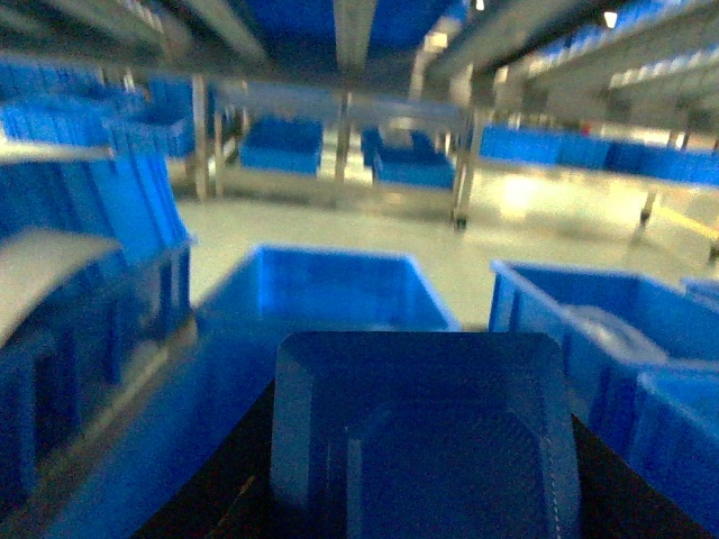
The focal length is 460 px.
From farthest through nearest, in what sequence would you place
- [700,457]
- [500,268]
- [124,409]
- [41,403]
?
[500,268] > [124,409] > [41,403] > [700,457]

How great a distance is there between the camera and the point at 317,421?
0.206 ft

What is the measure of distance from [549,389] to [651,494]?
0.019m

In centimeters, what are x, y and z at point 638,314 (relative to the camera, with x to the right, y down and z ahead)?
(56.0, 7.7, 94.1)

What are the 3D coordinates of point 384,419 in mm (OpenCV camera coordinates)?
(2, 20, 64)

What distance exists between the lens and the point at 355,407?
6.4 centimetres

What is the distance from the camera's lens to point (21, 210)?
1.590ft

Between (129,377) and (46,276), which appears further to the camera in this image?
(129,377)

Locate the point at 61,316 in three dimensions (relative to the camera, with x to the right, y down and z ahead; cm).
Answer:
(-32.3, 3.9, 47.0)

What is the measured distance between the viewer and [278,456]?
0.062 meters

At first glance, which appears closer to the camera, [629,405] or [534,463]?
[534,463]

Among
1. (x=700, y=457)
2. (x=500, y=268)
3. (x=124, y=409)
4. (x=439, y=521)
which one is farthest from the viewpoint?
(x=500, y=268)

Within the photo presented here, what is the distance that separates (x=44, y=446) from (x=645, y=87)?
0.935 m

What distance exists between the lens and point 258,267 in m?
0.876

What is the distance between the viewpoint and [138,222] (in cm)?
69.9

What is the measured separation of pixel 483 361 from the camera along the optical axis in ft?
0.218

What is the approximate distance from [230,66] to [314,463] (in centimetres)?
76.0

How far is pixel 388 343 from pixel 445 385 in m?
0.010

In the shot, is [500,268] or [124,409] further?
[500,268]

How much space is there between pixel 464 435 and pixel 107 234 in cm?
65.6

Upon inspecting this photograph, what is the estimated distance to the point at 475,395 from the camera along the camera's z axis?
65 millimetres

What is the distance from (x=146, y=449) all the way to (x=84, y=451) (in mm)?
261

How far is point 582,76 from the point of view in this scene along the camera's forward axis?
628 millimetres
